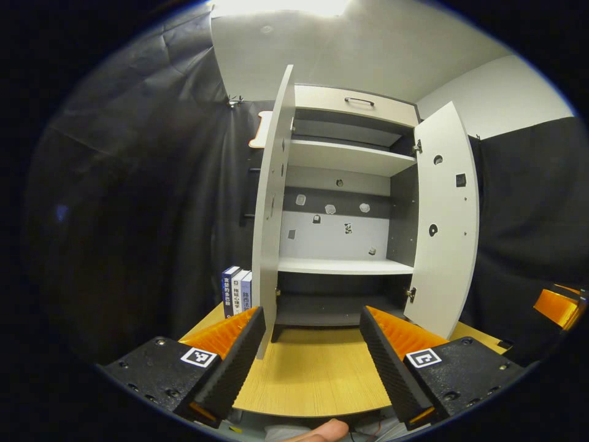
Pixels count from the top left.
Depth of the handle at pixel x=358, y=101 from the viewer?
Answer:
about 57.2 centimeters
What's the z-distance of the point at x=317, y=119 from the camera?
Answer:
about 65.9 centimeters
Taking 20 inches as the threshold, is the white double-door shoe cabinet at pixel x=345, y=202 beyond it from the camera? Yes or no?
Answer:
yes
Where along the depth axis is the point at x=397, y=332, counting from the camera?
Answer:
about 9.0 centimeters
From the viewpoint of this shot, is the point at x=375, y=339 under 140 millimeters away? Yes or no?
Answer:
yes
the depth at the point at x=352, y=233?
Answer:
about 84.8 centimeters
